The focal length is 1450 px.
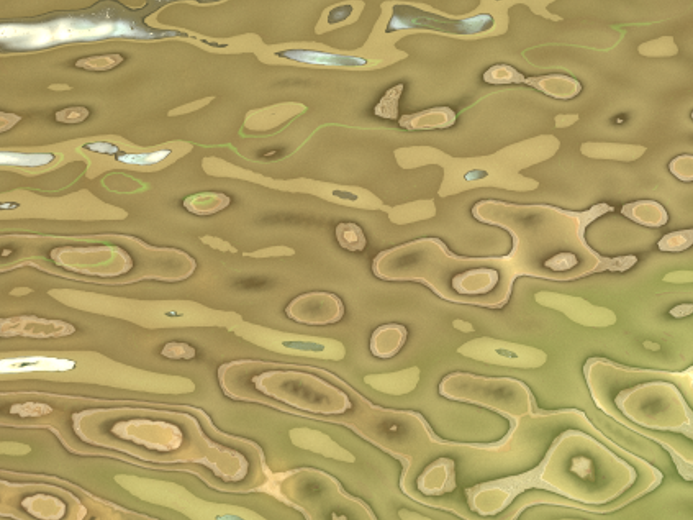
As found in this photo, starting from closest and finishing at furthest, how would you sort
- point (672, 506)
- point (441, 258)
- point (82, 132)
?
1. point (672, 506)
2. point (441, 258)
3. point (82, 132)

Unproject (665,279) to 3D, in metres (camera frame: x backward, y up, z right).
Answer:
(-0.76, -0.01, 0.17)

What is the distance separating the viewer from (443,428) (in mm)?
701

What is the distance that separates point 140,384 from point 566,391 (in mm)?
209

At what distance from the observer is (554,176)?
799mm

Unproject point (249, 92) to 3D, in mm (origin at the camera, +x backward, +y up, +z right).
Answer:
(-849, 98, -57)

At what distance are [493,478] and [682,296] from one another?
0.15 meters

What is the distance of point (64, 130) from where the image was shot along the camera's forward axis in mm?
836

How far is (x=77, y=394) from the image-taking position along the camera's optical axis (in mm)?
713

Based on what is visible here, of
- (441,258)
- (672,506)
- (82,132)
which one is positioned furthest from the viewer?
(82,132)

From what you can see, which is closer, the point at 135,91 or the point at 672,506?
the point at 672,506

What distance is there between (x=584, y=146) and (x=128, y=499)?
0.32 meters

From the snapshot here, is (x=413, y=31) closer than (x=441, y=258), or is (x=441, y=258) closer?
(x=441, y=258)

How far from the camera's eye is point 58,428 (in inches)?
27.8

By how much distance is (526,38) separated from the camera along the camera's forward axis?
0.87 m

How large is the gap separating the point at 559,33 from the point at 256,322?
0.27 metres

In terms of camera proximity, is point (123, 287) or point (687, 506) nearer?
point (687, 506)

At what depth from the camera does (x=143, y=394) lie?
0.71 meters

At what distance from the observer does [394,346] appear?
2.42ft

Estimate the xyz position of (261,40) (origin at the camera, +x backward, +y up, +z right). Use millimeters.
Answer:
(-875, 133, -52)

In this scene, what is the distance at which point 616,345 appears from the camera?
0.73m

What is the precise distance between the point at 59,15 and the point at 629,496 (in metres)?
0.46

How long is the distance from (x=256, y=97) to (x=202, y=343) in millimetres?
178
